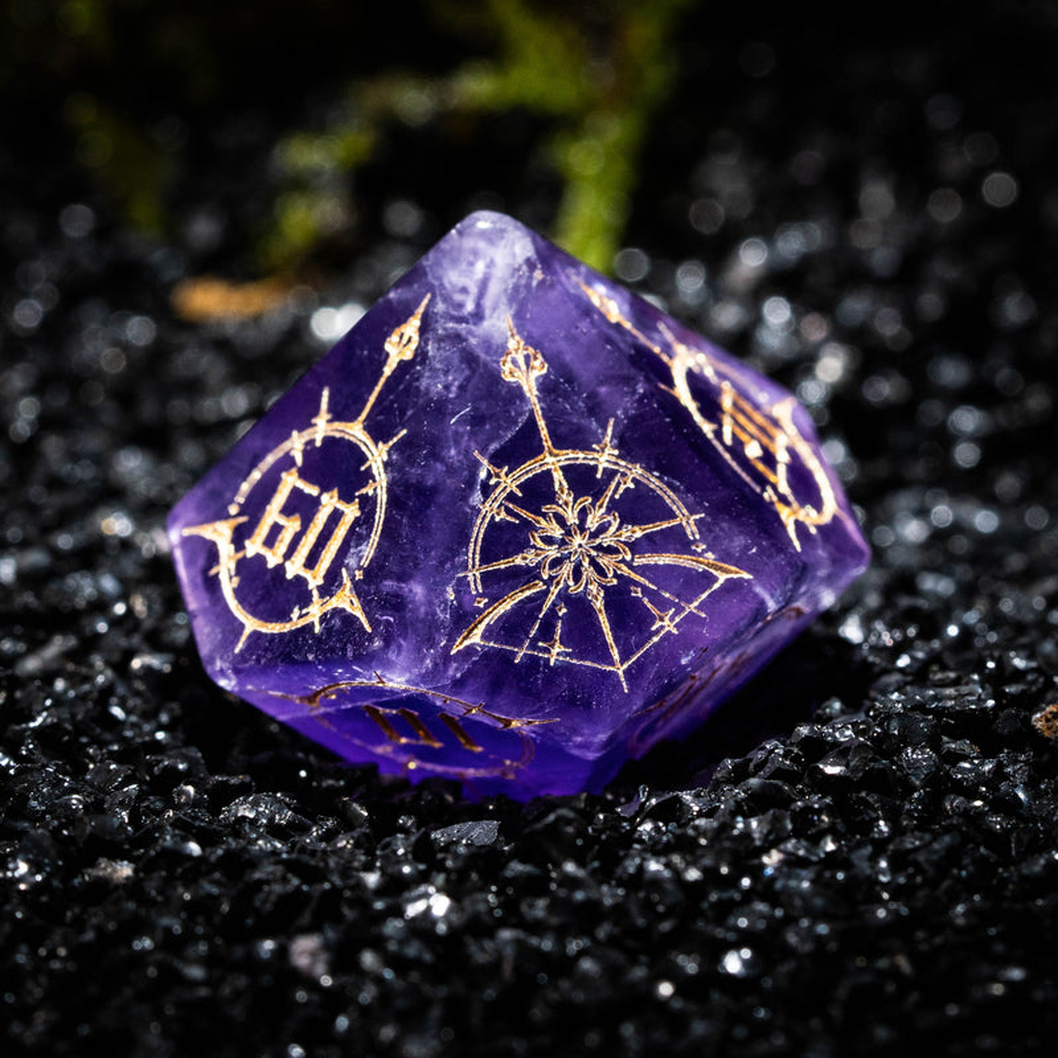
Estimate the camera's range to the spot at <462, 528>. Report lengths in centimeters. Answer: It's about 4.2 centimeters away.
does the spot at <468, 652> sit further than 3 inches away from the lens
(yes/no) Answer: No.
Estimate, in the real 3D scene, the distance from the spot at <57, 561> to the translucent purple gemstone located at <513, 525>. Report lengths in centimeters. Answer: It comes to 2.1 centimeters.
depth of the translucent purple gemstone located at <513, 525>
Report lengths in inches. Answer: About 1.7 inches from the camera.
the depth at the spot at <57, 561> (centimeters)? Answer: I'd estimate 5.6 centimeters.
